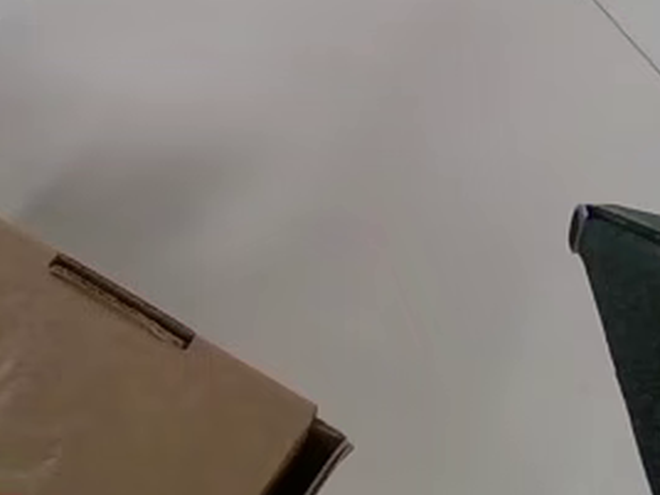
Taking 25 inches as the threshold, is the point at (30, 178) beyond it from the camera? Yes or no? No.
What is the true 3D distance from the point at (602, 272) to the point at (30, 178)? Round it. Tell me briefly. Estimated: 9 inches.
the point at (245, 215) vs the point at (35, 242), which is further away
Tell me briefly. The point at (245, 215) is further away.
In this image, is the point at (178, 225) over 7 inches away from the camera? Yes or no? Yes.
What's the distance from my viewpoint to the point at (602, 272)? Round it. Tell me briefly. I'd estimate 4 inches.
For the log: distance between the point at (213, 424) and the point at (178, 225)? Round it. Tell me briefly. My estimate is 5 inches.
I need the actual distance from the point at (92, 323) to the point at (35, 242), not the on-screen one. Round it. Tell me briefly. approx 1 inch
